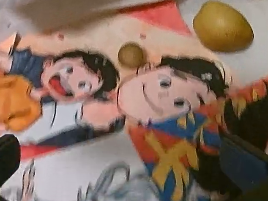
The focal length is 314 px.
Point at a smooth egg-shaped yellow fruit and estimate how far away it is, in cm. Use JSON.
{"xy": [222, 25], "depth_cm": 32.6}
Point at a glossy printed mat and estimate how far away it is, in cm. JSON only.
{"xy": [75, 90], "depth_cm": 30.6}
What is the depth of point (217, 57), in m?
0.345
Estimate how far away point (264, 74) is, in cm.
32.6
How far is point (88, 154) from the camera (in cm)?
24.8
